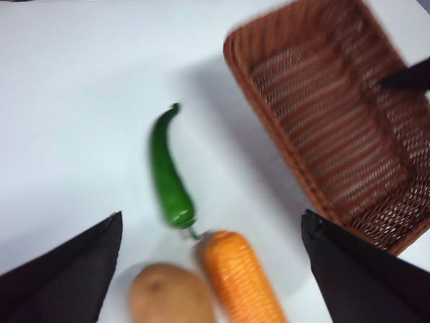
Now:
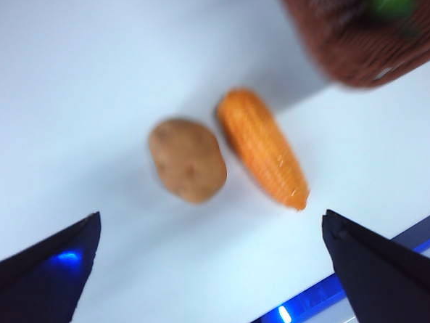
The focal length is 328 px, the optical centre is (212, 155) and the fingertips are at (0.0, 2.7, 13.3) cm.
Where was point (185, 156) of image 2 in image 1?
[185, 317]
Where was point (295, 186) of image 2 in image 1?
out of view
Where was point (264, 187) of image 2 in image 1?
out of view
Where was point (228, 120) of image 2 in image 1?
[221, 269]
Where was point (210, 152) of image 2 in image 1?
[209, 314]
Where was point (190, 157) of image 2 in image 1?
[191, 319]
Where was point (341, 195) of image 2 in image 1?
out of view
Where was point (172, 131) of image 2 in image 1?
[166, 282]
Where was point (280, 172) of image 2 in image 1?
out of view
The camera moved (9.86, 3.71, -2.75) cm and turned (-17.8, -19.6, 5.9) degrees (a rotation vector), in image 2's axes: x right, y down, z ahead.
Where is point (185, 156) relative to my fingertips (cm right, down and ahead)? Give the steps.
Match in image 1: (185, 317)
Lens distortion: small
With the camera's turn undone = (185, 317) rotated by (17.8, 19.6, -5.9) degrees = (308, 203)
Parallax in x = 308 - 185 = 123 px
Pixels from centre = 308 - 212 = 96 px
Depth = (focal length × move right - pixels from centre × move ahead) / parallax = (328 × 9.86 - 96 × (-2.75)) / 123 = (3234.08 - (-264)) / 123 = 3498.08 / 123 = 28.4 cm
Right of the camera = (x - centre x) × depth / focal length = (185 - 212) × 28.4 / 328 = -2.3 cm
Down from the camera = (y - centre y) × depth / focal length = (156 - 155) × 28.4 / 328 = 0.1 cm
Offset = (right, down, depth) - fingertips = (-2.3, 0.1, 28.4) - (0.0, 2.7, 13.3) = (-2.3, -2.6, 15.1) cm
Between the fingers? no
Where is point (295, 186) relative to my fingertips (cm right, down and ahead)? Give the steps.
Match in image 1: out of view, so can't triangulate
Depth ≈ 30.2 cm
Right of the camera = (x - centre x) × depth / focal length = (295 - 212) × 30.2 / 328 = 7.6 cm
Down from the camera = (y - centre y) × depth / focal length = (186 - 155) × 30.2 / 328 = 2.9 cm
Offset = (right, down, depth) - fingertips = (7.6, 2.9, 30.2) - (0.0, 2.7, 13.3) = (7.6, 0.2, 16.9) cm
Between the fingers? no
